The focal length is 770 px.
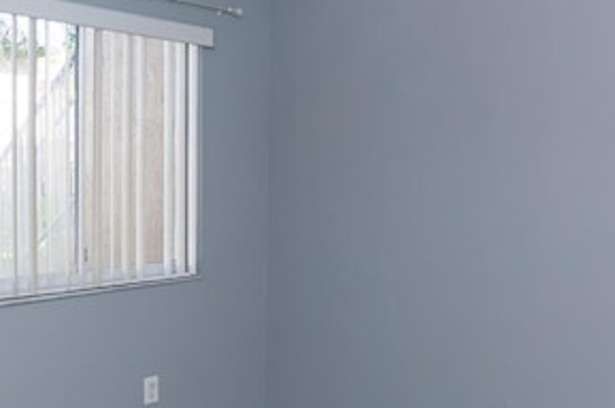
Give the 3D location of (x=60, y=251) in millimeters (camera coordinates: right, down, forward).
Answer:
(-992, 192, 3044)

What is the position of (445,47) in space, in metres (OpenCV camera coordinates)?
(0.59, -0.67, 3.28)

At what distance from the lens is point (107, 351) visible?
3220 millimetres

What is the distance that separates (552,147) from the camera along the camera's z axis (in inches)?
118

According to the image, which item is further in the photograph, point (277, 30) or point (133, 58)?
point (277, 30)

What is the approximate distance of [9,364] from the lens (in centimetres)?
289

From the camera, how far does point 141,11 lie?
3269 mm

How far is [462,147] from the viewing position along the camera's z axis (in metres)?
3.25

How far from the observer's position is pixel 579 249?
294 cm

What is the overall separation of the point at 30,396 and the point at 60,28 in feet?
4.74

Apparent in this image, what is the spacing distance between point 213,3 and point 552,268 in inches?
75.9

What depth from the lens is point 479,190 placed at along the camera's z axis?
320 centimetres

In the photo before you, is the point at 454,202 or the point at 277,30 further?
the point at 277,30

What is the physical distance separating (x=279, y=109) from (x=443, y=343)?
4.64 ft

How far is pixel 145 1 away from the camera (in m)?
3.29

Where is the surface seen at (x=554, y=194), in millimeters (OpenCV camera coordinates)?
(953, -37, 2997)

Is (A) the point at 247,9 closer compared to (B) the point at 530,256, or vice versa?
(B) the point at 530,256

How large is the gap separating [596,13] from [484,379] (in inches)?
59.5

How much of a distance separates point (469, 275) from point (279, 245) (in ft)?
3.47

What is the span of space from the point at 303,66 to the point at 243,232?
2.87 feet

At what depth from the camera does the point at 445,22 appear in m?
3.27
